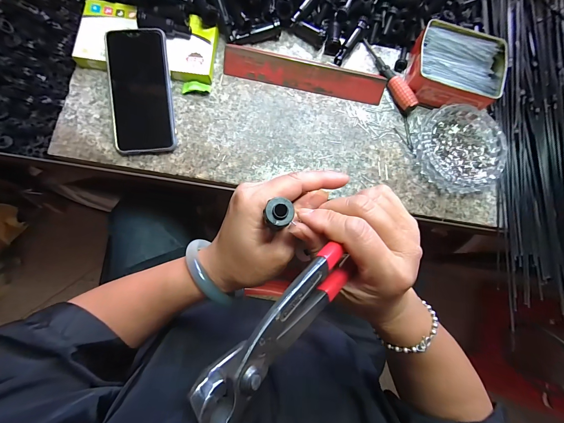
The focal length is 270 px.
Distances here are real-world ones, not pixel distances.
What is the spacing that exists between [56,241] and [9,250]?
13.6 cm

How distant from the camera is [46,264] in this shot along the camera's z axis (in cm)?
109.0

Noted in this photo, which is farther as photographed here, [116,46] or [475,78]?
[475,78]

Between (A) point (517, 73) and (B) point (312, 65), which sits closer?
(B) point (312, 65)

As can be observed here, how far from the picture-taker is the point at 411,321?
0.732 feet

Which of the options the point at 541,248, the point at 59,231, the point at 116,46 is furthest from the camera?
the point at 59,231

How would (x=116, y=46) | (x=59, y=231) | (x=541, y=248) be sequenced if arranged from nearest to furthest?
(x=116, y=46) < (x=541, y=248) < (x=59, y=231)

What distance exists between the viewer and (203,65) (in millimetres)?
365

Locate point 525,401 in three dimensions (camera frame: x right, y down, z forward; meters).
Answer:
(0.897, 0.699, 0.987)

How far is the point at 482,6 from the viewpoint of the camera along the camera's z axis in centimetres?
43.4

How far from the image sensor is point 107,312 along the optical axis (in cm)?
23.6

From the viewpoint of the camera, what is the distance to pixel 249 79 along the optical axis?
38.9 cm

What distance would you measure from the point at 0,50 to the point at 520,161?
0.745 metres

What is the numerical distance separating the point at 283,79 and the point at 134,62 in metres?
0.197

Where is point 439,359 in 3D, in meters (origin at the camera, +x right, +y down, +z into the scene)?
(0.148, 0.139, 0.251)

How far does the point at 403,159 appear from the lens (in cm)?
39.0

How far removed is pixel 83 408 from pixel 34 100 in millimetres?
399

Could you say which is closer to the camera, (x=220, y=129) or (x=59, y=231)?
(x=220, y=129)

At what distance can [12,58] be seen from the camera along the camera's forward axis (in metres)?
0.349

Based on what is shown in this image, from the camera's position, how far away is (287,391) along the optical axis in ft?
0.842

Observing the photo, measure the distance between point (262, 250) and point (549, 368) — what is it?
3.898ft

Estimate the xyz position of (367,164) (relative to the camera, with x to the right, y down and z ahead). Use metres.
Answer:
(0.123, -0.067, 0.383)

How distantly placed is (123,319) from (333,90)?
378mm
